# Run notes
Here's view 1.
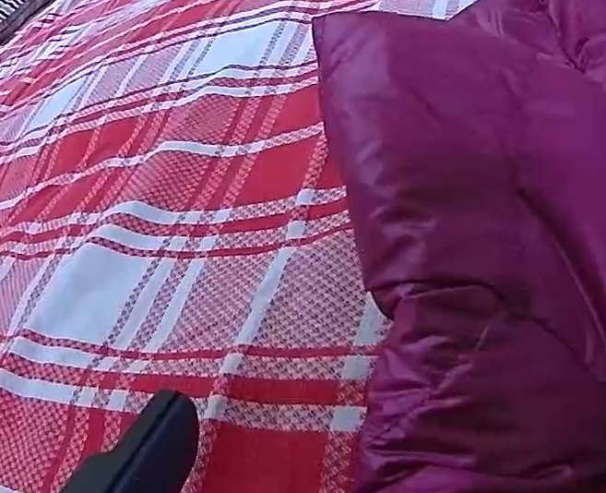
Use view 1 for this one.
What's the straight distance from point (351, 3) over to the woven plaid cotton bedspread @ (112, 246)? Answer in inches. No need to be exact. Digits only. 7
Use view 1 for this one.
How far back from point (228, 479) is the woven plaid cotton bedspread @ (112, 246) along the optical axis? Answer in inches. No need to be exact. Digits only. 3
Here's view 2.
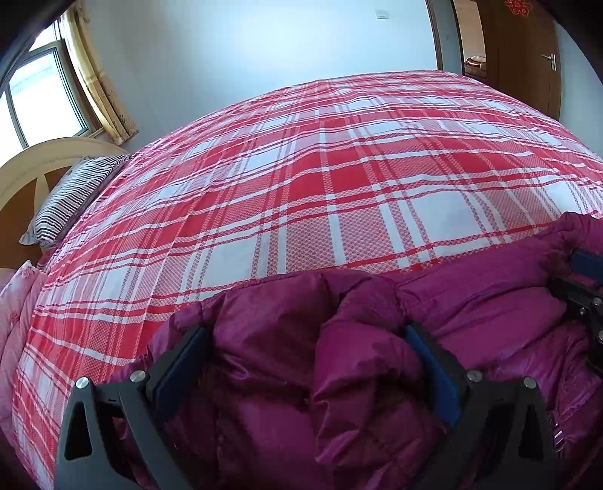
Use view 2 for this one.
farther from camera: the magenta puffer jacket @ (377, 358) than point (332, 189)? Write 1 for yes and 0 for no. 0
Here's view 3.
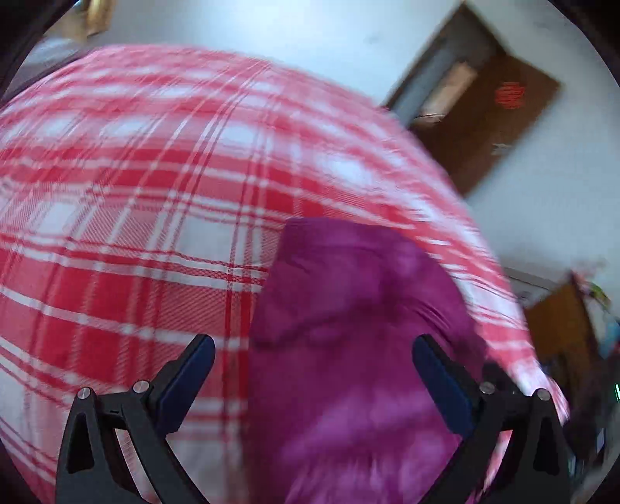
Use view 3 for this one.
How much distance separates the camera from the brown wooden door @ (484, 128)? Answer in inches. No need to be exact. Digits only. 58
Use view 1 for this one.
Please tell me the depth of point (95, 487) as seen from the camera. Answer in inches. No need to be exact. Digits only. 3
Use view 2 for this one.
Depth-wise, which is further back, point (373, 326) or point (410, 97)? point (410, 97)
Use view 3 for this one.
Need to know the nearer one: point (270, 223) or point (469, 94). point (270, 223)
